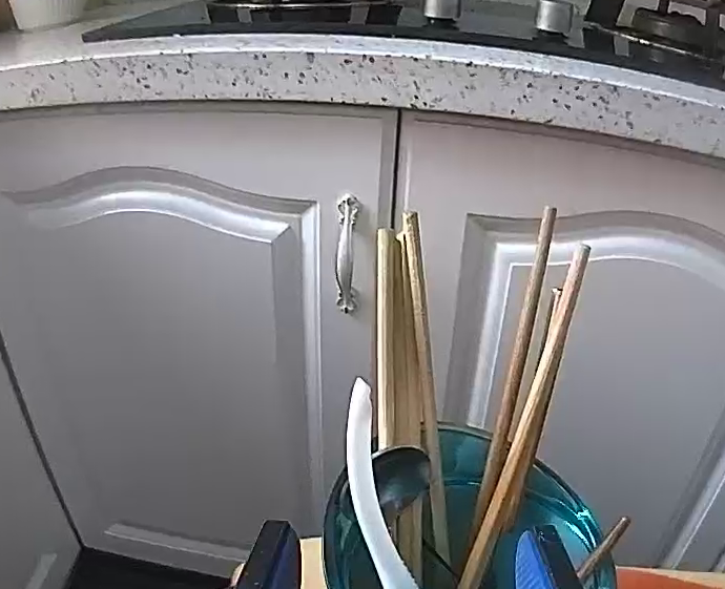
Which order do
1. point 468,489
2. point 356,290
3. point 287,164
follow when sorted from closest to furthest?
point 468,489 < point 287,164 < point 356,290

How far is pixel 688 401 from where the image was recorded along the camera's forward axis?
573 millimetres

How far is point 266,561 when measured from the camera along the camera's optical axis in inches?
4.04

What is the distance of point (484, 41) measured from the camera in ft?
1.649

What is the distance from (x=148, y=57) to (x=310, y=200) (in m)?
0.179

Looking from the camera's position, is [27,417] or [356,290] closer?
[356,290]

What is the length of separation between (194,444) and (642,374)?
48.8 centimetres

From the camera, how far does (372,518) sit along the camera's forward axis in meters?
0.225

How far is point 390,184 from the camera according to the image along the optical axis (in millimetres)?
517

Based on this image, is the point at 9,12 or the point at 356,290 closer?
the point at 356,290

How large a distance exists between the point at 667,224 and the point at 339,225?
0.271 m

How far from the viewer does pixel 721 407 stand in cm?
57.0

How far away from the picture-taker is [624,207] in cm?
49.2

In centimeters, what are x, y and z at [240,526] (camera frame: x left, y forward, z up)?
(16.0, 78.1, -29.2)

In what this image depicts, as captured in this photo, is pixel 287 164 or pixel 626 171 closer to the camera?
pixel 626 171

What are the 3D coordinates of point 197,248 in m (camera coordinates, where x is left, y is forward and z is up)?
(0.149, 0.572, 0.044)

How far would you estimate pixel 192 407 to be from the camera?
67.8 cm

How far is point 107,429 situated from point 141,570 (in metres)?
0.300

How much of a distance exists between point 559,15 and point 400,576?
0.484m

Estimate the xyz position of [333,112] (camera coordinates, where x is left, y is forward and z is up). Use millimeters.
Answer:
(23, 489, 141)

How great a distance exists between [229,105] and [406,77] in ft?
0.473

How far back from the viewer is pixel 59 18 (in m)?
0.724

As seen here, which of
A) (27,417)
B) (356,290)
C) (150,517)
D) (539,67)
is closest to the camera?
(539,67)
